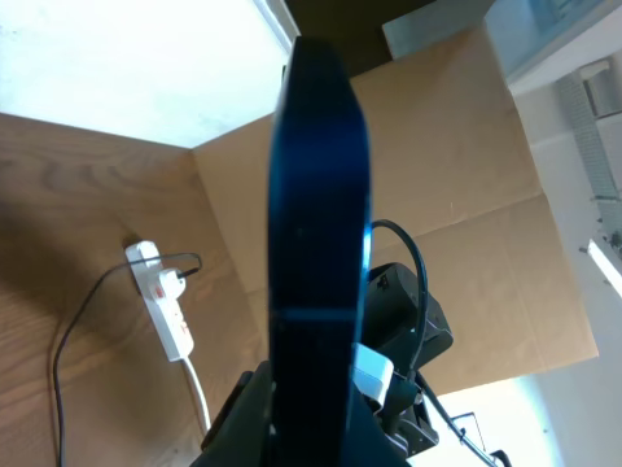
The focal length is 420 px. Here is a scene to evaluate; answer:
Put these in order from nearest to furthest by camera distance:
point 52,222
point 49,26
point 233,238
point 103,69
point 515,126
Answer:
point 49,26, point 103,69, point 52,222, point 515,126, point 233,238

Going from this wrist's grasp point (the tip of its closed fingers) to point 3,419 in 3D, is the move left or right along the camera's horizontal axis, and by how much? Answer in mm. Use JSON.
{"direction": "left", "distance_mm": 299}

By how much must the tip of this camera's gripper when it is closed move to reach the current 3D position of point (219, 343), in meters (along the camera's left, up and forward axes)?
(0.193, -0.200, 0.803)

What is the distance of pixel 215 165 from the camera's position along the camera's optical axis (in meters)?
1.105

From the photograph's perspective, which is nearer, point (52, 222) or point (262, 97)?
point (52, 222)

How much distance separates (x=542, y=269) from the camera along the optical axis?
38.63 inches

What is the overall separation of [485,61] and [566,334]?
0.658 metres

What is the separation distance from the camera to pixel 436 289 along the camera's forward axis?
1.029 m

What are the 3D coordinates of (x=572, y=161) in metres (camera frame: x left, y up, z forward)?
(-2.066, 0.570, 3.340)

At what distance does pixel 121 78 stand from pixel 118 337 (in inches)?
14.16

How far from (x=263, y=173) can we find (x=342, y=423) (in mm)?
1050

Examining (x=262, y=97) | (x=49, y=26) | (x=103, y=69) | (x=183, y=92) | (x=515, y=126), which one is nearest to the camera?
(x=49, y=26)

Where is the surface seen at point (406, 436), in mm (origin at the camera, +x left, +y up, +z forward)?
(-73, -157, 325)

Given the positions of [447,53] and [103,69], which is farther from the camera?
[447,53]

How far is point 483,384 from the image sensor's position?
3.395 ft

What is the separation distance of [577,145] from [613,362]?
1.778 m

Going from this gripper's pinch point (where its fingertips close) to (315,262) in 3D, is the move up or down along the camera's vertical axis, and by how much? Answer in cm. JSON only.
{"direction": "up", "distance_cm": 3.0}

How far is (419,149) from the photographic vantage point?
0.992 metres

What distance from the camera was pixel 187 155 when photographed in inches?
42.28

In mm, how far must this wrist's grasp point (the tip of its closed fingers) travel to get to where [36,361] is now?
487

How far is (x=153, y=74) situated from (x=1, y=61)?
0.177 meters

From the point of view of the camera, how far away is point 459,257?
1009mm

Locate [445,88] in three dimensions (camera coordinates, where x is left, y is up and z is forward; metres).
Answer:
(-0.306, 0.330, 0.963)

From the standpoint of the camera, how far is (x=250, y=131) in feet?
3.531

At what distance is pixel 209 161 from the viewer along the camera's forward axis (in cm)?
110.6

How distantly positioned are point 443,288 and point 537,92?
3.014 meters

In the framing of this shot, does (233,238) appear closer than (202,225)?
No
